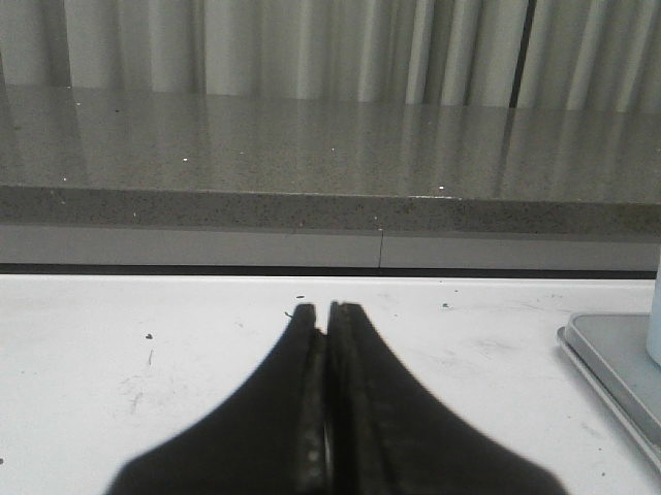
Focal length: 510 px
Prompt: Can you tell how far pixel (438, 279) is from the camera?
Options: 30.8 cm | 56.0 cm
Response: 56.0 cm

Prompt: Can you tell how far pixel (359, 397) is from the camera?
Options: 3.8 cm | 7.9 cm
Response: 7.9 cm

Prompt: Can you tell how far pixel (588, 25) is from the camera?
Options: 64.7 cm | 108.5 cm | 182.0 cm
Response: 108.5 cm

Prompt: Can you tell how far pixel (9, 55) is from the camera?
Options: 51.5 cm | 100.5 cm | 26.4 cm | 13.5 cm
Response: 100.5 cm

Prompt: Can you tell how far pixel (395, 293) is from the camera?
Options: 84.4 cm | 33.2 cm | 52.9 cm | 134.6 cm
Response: 52.9 cm

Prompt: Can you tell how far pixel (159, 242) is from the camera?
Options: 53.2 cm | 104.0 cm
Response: 53.2 cm

